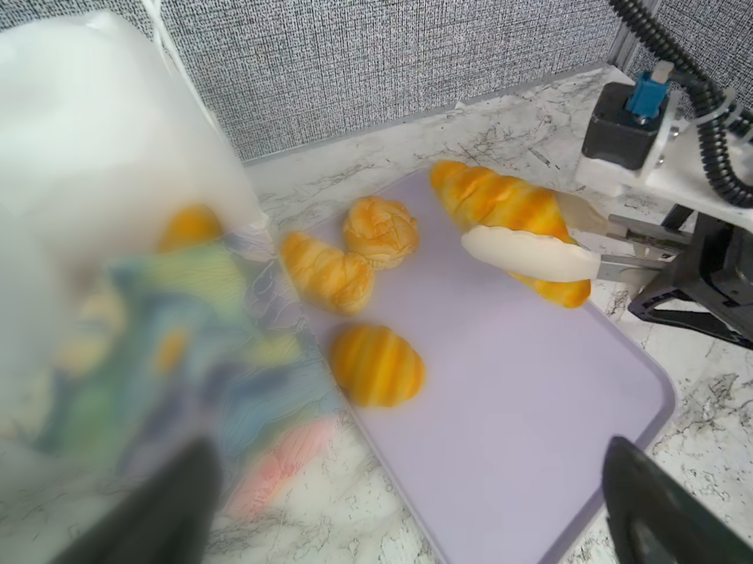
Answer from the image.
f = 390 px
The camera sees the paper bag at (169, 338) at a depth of 0.168 m.
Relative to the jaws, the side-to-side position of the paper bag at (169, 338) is 0.101 m to the left.
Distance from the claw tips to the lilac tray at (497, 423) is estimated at 0.299 m.
